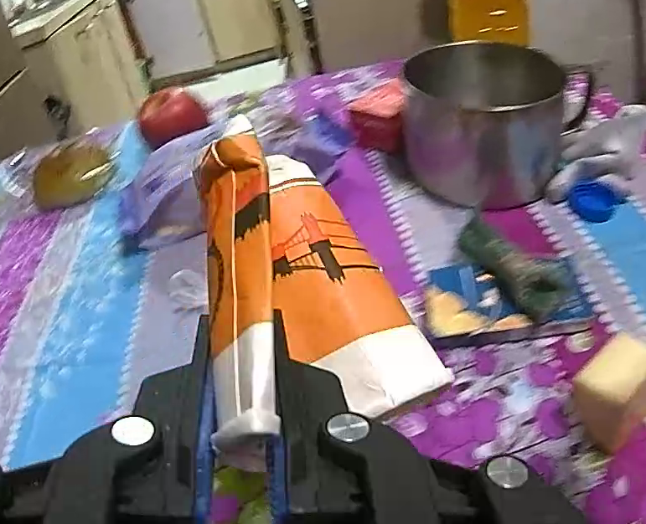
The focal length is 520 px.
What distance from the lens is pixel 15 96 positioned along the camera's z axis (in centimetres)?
93.5

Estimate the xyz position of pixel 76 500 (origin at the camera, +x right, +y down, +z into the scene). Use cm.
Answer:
(-3.3, 3.5, 6.0)

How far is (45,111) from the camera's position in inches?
42.45

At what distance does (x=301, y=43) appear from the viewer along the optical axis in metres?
1.636

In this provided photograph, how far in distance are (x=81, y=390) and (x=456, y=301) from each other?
0.805 ft

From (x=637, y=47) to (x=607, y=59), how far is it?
146mm

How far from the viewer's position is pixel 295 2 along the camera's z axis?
4.932 ft

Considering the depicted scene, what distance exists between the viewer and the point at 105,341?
33.9 centimetres

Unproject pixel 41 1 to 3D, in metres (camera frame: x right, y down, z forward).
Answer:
(-1.516, -1.425, 2.242)

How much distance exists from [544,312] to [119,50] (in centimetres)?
237.1

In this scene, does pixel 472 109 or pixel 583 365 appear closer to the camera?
pixel 583 365

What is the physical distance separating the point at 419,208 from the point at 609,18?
1464 mm

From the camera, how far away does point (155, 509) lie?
6.7 centimetres

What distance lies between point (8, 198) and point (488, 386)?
0.529 meters

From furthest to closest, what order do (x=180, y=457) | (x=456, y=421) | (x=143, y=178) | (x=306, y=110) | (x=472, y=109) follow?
(x=306, y=110) → (x=143, y=178) → (x=472, y=109) → (x=456, y=421) → (x=180, y=457)

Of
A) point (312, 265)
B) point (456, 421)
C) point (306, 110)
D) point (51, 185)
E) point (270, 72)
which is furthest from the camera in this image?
point (270, 72)

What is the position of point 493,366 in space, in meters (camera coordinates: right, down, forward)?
(0.100, 0.061, 0.283)

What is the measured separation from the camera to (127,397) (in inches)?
11.77

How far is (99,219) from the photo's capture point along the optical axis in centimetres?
45.9

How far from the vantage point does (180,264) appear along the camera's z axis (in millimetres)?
394

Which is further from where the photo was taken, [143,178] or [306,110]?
[306,110]

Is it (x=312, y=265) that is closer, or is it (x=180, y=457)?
(x=180, y=457)

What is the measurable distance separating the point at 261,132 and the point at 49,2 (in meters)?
2.405
